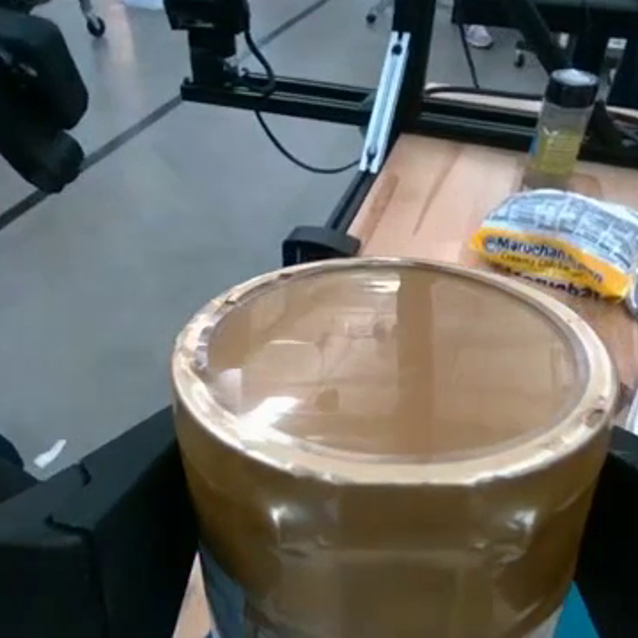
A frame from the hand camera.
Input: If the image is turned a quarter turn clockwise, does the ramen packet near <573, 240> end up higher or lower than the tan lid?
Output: lower
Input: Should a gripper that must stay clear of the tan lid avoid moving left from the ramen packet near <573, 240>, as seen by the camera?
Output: yes
